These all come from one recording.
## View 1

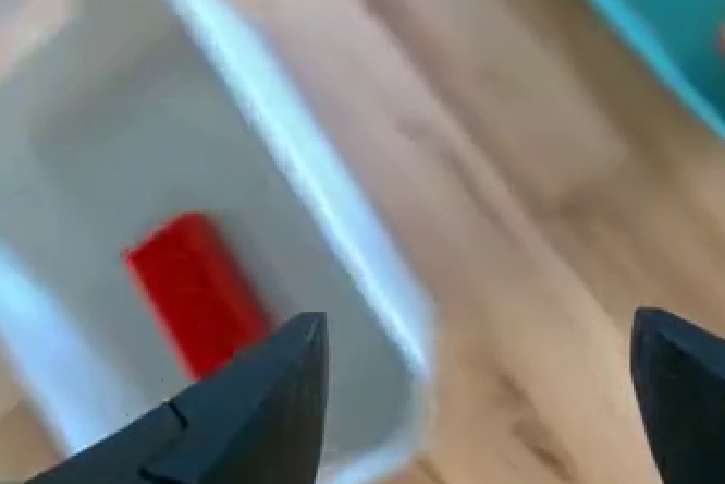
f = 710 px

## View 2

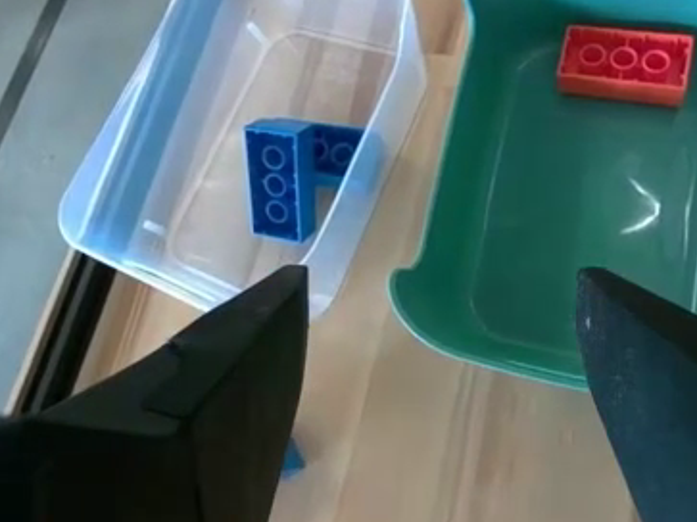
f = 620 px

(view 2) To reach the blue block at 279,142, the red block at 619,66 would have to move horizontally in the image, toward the left.
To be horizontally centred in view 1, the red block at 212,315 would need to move right.
